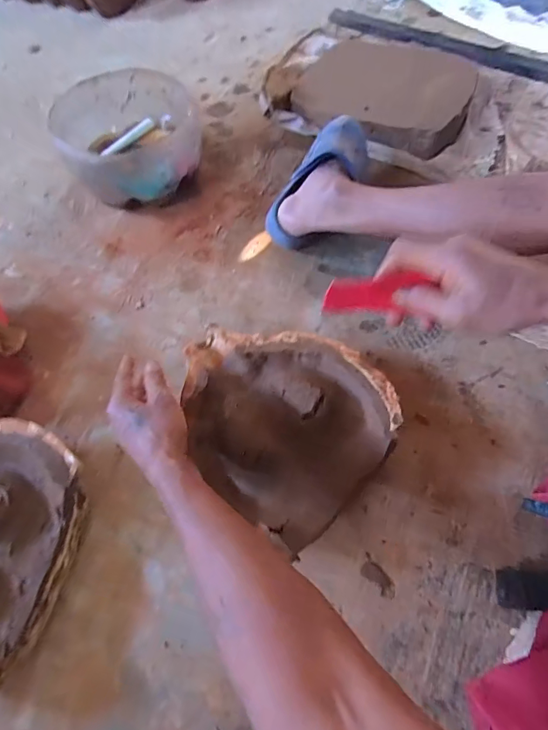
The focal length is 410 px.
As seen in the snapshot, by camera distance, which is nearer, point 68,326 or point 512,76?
point 68,326

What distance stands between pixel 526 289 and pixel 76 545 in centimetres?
52.6

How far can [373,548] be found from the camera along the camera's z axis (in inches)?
18.71

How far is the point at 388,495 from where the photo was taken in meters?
0.498

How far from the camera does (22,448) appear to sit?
18.86 inches

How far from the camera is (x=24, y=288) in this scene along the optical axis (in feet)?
2.193

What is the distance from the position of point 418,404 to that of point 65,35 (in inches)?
47.71

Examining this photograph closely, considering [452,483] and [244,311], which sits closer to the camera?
[452,483]

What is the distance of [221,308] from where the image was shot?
2.071ft

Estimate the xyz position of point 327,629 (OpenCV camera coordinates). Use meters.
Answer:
(0.035, 0.172, 0.264)

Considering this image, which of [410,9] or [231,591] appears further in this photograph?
[410,9]

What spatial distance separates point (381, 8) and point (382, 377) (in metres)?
1.030

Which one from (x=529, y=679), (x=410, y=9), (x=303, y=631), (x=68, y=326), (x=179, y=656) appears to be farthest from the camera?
(x=410, y=9)

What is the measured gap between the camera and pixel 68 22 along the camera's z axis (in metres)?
1.031

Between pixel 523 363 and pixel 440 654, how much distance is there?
1.225 feet

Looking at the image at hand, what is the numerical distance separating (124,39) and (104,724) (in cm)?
131.7

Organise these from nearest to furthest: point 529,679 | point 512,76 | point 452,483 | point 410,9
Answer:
1. point 529,679
2. point 452,483
3. point 512,76
4. point 410,9

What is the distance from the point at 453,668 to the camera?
419 millimetres

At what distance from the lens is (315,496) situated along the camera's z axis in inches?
18.07

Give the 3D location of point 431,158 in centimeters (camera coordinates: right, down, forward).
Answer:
(28.7, -37.7, 74.1)

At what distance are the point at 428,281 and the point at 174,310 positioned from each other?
0.411m

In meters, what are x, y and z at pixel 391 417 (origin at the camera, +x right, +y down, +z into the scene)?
(0.138, 0.062, 0.476)

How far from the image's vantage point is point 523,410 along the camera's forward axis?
54.4 cm
